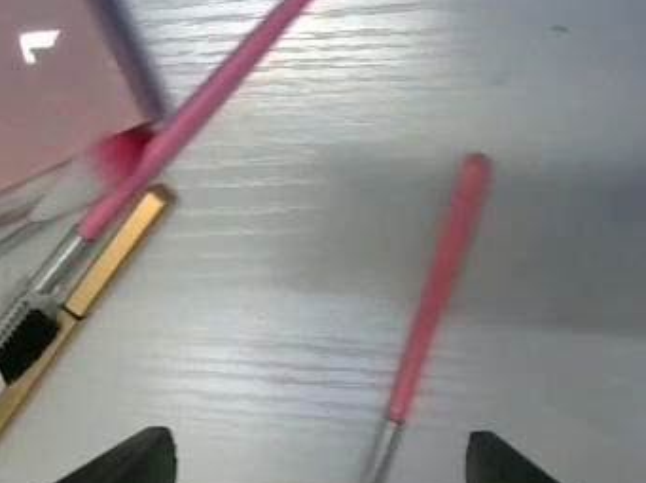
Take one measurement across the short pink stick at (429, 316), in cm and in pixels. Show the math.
True span ~ 6.8 cm
Endpoints: (398, 420), (480, 154)
Span in the image = sqrt((480 - 398)**2 + (420 - 154)**2) = 278 px
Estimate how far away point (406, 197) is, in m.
0.168
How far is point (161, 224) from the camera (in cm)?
18.1
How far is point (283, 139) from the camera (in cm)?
16.8
